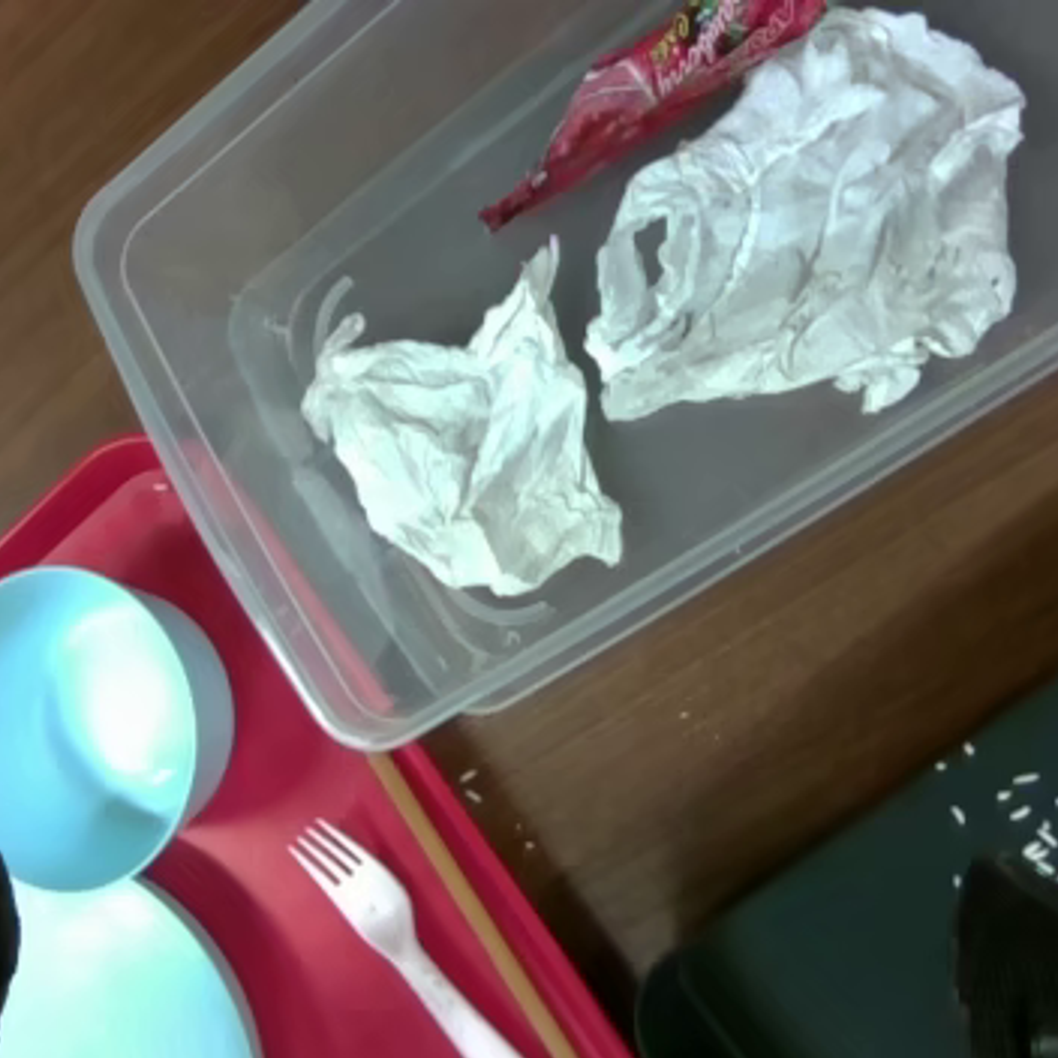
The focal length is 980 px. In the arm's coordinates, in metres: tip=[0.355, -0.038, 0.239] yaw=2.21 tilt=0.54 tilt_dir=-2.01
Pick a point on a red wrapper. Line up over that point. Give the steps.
Red wrapper: at (734, 43)
Spot straight below the gripper: (685, 670)
Gap right in the picture ≈ 0.020 m
Gap up in the picture ≈ 0.202 m
Picture right, in the arm's axes = (cos(yaw), sin(yaw)) = (cos(2.21), sin(2.21)) = (-0.597, 0.803)
Picture up, in the arm's axes = (-sin(yaw), cos(yaw)) = (-0.803, -0.597)
Move = gap right × picture right + gap up × picture up = 0.020 × (-0.597, 0.803) + 0.202 × (-0.803, -0.597) = (-0.174, -0.105) m
New position = tip + move = (0.355, -0.038) + (-0.174, -0.105) = (0.181, -0.143) m
Distance to move = √((-0.174)² + (-0.105)²) = 0.203 m
Lined up already (within 0.02 m)? 0.203 ≥ 0.02, so no
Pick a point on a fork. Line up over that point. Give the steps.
Fork: at (353, 876)
Spot straight below the gripper: (685, 670)
Gap right in the picture ≈ -0.119 m
Gap up in the picture ≈ -0.078 m
Picture right, in the arm's axes = (cos(yaw), sin(yaw)) = (cos(2.21), sin(2.21)) = (-0.597, 0.803)
Picture up, in the arm's axes = (-sin(yaw), cos(yaw)) = (-0.803, -0.597)
Move = gap right × picture right + gap up × picture up = -0.119 × (-0.597, 0.803) + (-0.078) × (-0.803, -0.597) = (0.134, -0.049) m
New position = tip + move = (0.355, -0.038) + (0.134, -0.049) = (0.489, -0.087) m
Distance to move = √(0.134² + (-0.049)²) = 0.143 m
Lined up already (within 0.02 m)? 0.143 ≥ 0.02, so no
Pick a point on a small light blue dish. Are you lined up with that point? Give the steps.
Small light blue dish: at (79, 686)
Spot straight below the gripper: (685, 670)
Gap right in the picture ≈ -0.243 m
Gap up in the picture ≈ -0.014 m
Picture right, in the arm's axes = (cos(yaw), sin(yaw)) = (cos(2.21), sin(2.21)) = (-0.597, 0.803)
Picture up, in the arm's axes = (-sin(yaw), cos(yaw)) = (-0.803, -0.597)
Move = gap right × picture right + gap up × picture up = -0.243 × (-0.597, 0.803) + (-0.014) × (-0.803, -0.597) = (0.156, -0.187) m
New position = tip + move = (0.355, -0.038) + (0.156, -0.187) = (0.511, -0.225) m
Distance to move = √(0.156² + (-0.187)²) = 0.244 m
Lined up (within 0.02 m)? 0.244 ≥ 0.02, so no
